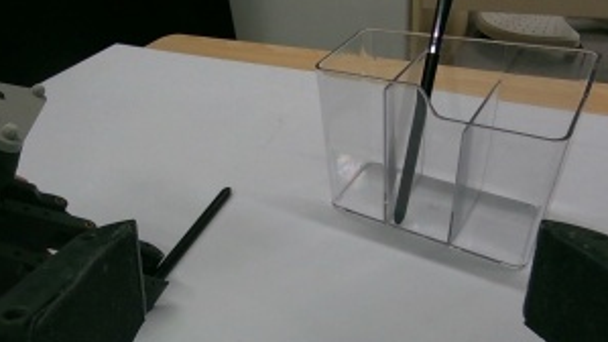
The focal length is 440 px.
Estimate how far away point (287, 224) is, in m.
0.299
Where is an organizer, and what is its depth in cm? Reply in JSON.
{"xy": [499, 112], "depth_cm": 25.1}
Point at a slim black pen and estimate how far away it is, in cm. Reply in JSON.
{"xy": [409, 169], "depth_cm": 24.4}
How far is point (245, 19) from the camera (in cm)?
169.3
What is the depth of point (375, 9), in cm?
143.9
